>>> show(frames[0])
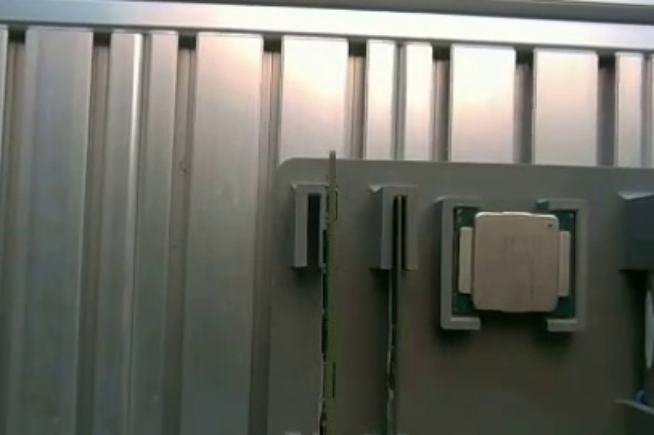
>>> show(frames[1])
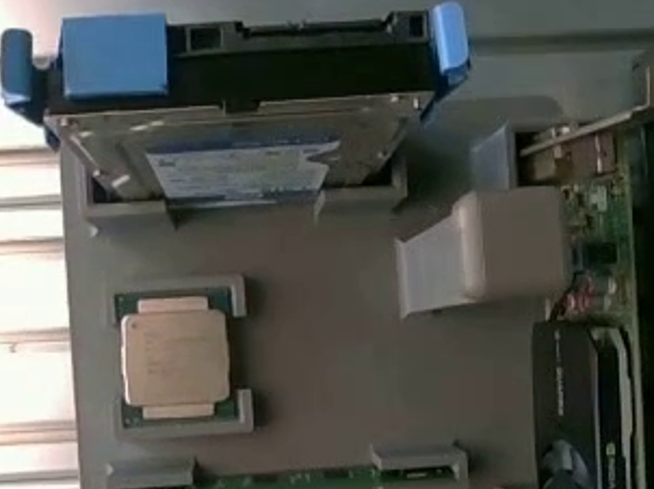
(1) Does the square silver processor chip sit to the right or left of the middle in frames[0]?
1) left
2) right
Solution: 2
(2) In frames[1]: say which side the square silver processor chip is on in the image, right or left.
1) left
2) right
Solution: 1
